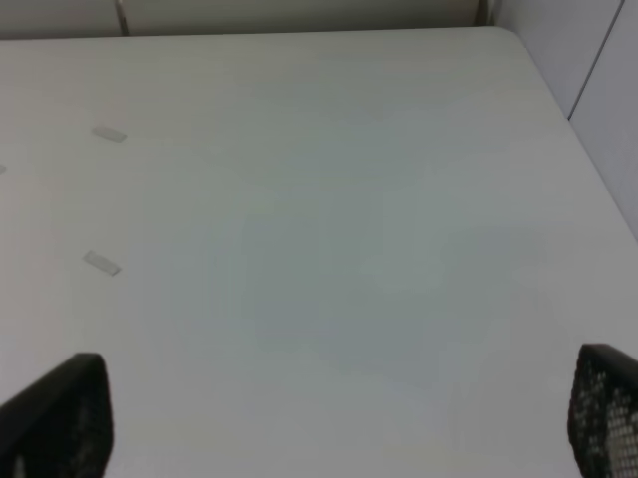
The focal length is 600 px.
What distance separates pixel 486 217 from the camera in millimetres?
504

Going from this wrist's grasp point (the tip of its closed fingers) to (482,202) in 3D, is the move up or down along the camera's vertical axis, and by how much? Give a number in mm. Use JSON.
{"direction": "up", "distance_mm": 65}

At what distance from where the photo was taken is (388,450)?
0.37m

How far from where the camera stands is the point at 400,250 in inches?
18.81

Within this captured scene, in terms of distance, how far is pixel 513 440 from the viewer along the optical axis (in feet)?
1.23

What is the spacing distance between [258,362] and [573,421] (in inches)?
12.05

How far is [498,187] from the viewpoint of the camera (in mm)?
528

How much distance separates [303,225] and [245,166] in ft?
0.29

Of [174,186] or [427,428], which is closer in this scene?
[427,428]

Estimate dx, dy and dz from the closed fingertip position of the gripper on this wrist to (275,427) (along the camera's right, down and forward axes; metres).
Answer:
(-0.030, 0.085, 0.259)

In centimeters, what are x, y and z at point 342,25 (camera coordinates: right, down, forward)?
(3.1, -26.6, 73.9)

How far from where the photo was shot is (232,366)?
0.41m

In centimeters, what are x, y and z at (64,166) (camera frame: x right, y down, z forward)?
(-22.4, -6.7, 53.8)

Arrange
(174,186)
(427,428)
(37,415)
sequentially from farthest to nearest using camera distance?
(174,186) > (427,428) > (37,415)

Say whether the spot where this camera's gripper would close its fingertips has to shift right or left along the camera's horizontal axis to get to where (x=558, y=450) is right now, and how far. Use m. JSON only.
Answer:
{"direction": "right", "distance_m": 0.144}

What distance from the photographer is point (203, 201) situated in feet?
1.68

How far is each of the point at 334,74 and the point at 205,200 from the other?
0.23 m

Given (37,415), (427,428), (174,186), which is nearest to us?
(37,415)

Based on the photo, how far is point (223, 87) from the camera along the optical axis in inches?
24.56

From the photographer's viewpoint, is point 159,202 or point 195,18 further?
point 195,18

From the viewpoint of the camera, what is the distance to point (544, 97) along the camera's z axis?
0.62 m

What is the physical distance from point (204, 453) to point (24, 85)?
447 millimetres

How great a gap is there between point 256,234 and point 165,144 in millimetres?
145

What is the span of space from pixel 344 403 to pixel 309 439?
3.3cm

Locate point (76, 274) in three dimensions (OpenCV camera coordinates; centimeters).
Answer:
(-18.1, 2.4, 45.7)

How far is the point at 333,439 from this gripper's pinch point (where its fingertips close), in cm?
27.0
